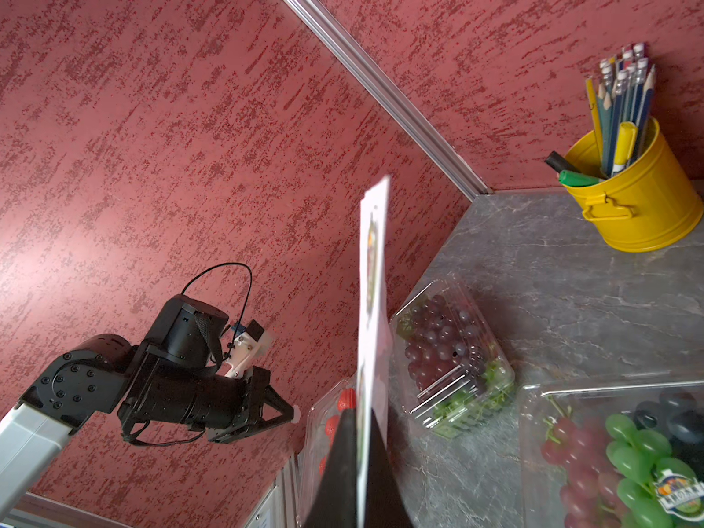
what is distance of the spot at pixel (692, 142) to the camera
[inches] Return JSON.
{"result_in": 12.8}
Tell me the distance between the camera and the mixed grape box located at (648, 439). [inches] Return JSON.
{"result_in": 8.3}
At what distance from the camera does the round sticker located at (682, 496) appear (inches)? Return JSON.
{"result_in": 6.9}
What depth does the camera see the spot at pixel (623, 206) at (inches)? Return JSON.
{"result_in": 12.1}
